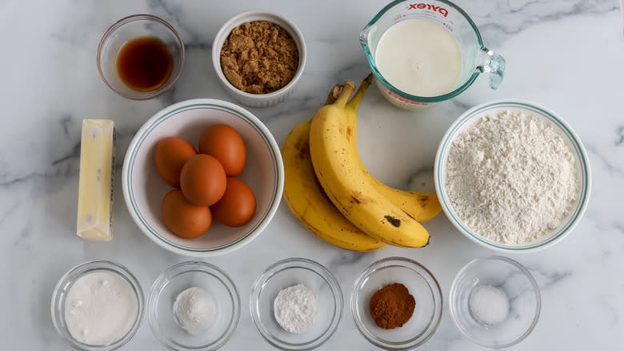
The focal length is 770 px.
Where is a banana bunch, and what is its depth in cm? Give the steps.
Location: (347, 183)
Edge pixels: (302, 123), (395, 245)
Size in the image = sqrt((395 - 302)^2 + (245 - 123)^2) = 153 px
Real size: about 14.8 cm
Depth = focal length * real size / size in the image = 770 * 14.8 / 153 = 74.5 cm
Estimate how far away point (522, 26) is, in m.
0.822
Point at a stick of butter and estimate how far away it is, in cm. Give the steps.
Location: (97, 180)
Edge pixels: (94, 240), (98, 119)
Size in the image = sqrt((98 - 94)^2 + (240 - 119)^2) = 121 px
Real size: about 11.6 cm
Depth = focal length * real size / size in the image = 770 * 11.6 / 121 = 73.8 cm
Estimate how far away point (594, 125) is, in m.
0.816
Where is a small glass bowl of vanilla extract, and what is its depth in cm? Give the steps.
Location: (141, 57)
Edge pixels: (99, 73), (182, 40)
Size in the image = sqrt((182 - 99)^2 + (73 - 40)^2) = 89 px
Real size: about 9.1 cm
Depth = focal length * real size / size in the image = 770 * 9.1 / 89 = 78.7 cm
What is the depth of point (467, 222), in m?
0.747
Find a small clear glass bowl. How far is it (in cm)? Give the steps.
Location: (508, 285)
Edge pixels: (466, 264), (526, 336)
Size in the image = sqrt((526 - 466)^2 + (336 - 264)^2) = 94 px
Real size: about 9.5 cm
Depth = focal length * real size / size in the image = 770 * 9.5 / 94 = 77.8 cm
